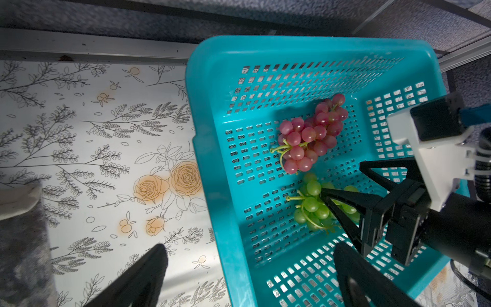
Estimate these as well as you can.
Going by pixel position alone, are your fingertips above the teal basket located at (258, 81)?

No

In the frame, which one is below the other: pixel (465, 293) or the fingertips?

Pixel (465, 293)

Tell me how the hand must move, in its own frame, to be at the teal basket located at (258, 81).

Right 0.4 inches, up 2.7 inches, forward 4.9 inches

